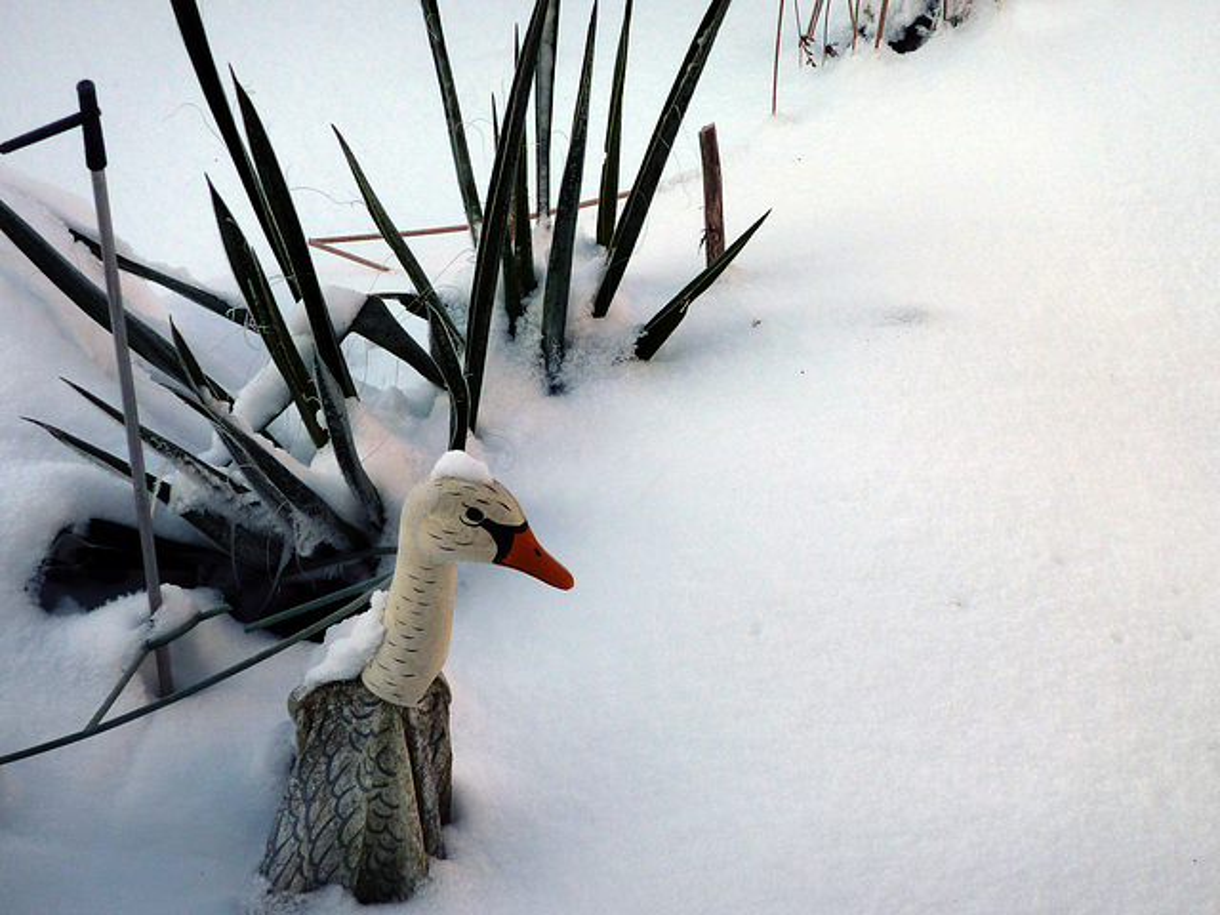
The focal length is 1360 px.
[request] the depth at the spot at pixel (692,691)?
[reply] 1.70 m.
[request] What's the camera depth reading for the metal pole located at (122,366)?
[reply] 1.50 m.
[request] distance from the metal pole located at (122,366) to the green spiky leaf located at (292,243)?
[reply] 0.32 m.
